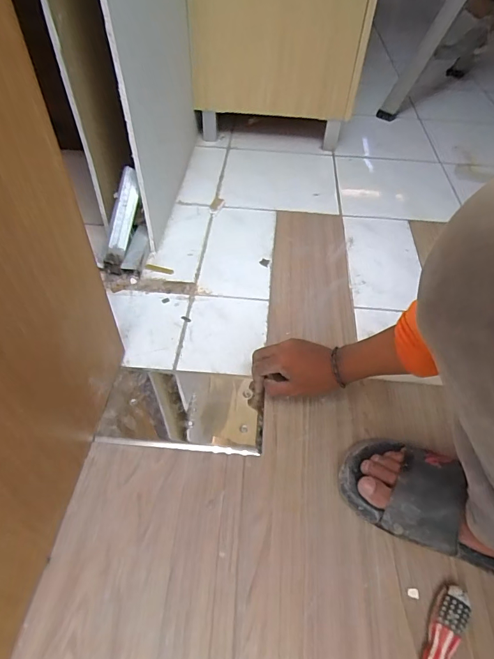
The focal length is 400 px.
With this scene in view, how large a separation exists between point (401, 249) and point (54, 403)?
2.378ft

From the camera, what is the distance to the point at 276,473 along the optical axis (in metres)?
0.544

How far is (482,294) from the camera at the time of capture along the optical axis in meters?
0.194

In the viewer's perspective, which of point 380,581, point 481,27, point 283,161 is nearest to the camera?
point 380,581

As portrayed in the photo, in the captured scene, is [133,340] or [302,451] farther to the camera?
[133,340]

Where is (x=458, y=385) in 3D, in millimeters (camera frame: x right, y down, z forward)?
(128, 34, 244)

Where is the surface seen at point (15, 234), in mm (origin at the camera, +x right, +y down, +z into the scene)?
(-201, -82, 349)

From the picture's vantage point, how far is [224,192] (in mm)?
971

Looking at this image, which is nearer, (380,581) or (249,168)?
(380,581)

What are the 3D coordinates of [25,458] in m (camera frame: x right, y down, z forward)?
(-0.222, 0.129, 0.404)

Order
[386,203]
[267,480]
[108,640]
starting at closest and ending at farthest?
1. [108,640]
2. [267,480]
3. [386,203]

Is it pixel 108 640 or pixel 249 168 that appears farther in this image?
pixel 249 168

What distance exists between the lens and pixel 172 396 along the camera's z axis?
608 millimetres

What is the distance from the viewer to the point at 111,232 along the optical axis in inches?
29.29

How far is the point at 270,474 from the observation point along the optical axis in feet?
1.779

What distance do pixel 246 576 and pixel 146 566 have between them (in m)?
0.116

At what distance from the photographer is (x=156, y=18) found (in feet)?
3.014

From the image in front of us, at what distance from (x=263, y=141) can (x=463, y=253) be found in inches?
41.81

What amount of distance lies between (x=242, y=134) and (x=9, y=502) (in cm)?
108.7

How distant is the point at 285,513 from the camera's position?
0.510 meters

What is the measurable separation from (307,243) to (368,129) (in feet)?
1.867

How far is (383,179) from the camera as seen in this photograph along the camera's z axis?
104.9 cm

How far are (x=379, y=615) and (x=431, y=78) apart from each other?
5.392 feet
